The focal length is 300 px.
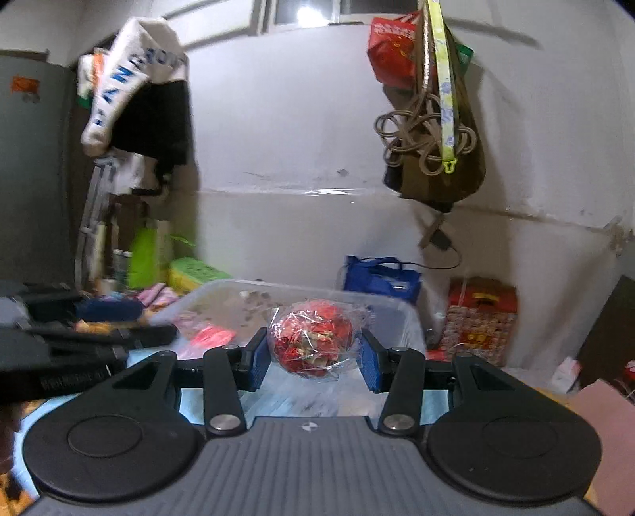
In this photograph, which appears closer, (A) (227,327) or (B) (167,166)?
(A) (227,327)

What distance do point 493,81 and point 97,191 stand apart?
1.941m

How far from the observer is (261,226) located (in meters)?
1.117

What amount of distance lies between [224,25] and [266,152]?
0.680 meters

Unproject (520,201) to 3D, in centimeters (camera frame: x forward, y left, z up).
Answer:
(80.0, -69.2, 21.5)

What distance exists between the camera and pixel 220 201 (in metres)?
1.148

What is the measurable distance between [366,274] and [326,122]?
54.4 centimetres

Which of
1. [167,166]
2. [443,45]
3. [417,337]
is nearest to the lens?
[417,337]

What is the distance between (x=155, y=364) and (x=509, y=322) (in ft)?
3.526

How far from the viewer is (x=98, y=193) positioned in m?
1.307

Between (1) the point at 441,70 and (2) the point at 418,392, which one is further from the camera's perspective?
(1) the point at 441,70

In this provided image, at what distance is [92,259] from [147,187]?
0.616 meters

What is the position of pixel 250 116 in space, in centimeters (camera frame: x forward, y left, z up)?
(102.6, 24.7, 57.4)

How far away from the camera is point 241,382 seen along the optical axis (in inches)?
3.71

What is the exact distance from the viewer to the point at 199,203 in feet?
3.869

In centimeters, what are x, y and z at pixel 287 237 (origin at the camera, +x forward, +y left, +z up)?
(109.5, 10.2, 10.2)

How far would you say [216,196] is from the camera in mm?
1148

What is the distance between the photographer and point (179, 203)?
3.973 feet

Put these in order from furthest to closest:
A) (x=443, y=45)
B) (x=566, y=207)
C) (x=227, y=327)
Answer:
1. (x=566, y=207)
2. (x=443, y=45)
3. (x=227, y=327)

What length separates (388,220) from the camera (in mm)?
969

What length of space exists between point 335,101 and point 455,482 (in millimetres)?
1076

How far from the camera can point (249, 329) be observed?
1.365 ft

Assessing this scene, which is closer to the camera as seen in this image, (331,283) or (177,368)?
(177,368)
